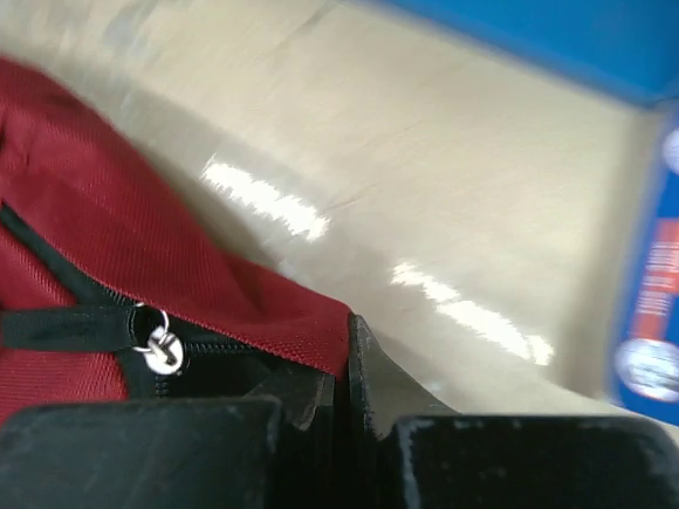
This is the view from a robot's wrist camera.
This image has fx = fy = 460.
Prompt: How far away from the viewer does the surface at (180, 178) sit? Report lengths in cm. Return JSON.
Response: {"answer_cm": 22.8}

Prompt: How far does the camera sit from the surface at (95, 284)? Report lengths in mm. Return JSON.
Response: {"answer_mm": 135}

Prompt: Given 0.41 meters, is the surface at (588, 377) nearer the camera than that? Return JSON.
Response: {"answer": true}

